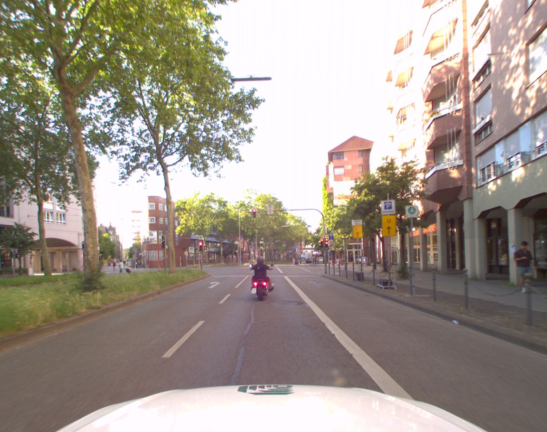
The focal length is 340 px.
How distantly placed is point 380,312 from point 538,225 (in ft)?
41.9

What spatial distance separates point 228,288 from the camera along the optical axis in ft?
53.2

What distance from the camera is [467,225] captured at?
60.1ft

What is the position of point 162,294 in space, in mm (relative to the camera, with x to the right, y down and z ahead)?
(-4820, 3371, 13994)

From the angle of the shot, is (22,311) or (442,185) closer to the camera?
(22,311)

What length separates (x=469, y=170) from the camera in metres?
18.1

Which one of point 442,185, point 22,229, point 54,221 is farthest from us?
point 54,221

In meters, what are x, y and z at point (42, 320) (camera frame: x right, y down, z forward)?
(-5.07, 2.25, 6.94)

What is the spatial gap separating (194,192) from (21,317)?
68966 millimetres

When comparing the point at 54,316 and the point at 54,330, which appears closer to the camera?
the point at 54,330

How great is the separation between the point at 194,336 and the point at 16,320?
3.65 meters

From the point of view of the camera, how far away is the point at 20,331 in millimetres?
6179

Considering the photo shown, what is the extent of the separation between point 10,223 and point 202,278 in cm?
3427

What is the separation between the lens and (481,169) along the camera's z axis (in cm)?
1751

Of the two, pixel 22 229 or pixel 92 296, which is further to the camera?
pixel 22 229

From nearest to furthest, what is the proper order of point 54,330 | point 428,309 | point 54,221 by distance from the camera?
point 54,330 < point 428,309 < point 54,221

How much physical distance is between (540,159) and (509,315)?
7374 mm

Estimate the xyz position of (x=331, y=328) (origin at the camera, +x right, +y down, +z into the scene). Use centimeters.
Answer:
(124, 241, 707)

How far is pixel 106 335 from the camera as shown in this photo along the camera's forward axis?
256 inches

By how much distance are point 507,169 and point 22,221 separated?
171 feet

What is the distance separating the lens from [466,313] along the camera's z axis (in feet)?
26.3

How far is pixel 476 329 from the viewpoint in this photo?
691 centimetres

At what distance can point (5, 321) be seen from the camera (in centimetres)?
625
